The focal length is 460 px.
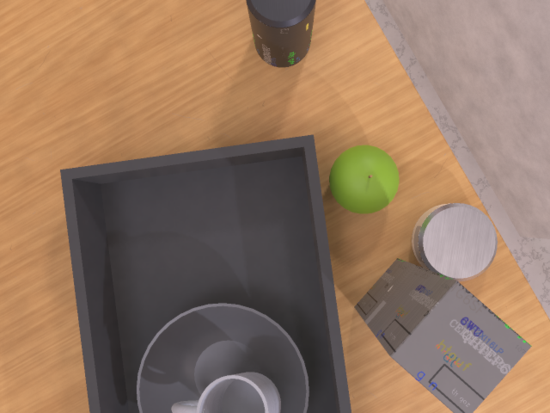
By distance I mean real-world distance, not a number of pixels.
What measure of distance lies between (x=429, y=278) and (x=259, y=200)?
0.217 metres

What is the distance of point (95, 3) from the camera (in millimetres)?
551

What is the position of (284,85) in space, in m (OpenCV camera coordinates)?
(0.012, -0.141, 0.542)

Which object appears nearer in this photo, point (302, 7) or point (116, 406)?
point (302, 7)

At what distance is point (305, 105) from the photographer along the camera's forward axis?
1.774ft

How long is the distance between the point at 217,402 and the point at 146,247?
0.190 metres

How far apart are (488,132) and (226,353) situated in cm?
90.3

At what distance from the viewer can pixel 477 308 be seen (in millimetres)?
343

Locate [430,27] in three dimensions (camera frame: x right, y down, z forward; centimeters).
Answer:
(37.8, -43.6, 112.7)

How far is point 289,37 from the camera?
0.450 metres

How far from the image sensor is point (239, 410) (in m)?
0.511

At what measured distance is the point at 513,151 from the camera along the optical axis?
1.071 m

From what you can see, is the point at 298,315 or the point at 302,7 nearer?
the point at 302,7

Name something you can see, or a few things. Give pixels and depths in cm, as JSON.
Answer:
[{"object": "mug", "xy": [235, 396], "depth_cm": 51.6}, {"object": "bowl", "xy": [217, 354], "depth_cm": 53.0}, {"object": "can", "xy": [455, 241], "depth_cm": 49.8}]

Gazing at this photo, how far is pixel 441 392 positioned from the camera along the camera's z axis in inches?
13.47

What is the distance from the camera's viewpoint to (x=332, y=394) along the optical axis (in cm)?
52.9
